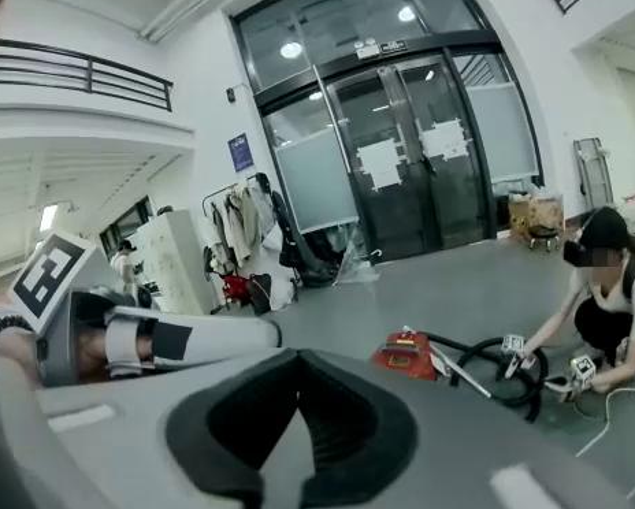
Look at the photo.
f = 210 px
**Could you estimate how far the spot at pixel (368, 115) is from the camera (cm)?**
227.0

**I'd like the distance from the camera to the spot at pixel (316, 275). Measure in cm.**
254.2

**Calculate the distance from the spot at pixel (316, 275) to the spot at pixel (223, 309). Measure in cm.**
139.8

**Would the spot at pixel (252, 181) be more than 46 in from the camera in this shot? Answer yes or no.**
yes

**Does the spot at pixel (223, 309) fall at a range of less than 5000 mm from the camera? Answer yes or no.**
yes

